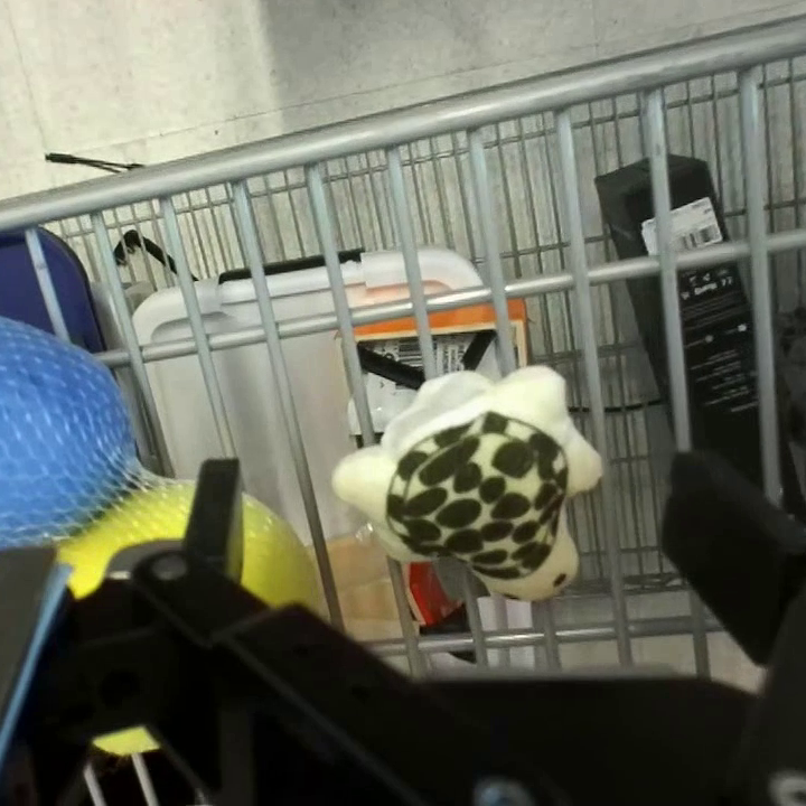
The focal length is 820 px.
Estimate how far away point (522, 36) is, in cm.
82.2
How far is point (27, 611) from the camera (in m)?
0.102
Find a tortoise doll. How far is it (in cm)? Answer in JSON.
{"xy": [474, 494], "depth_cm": 19.2}
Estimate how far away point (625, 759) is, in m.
0.084
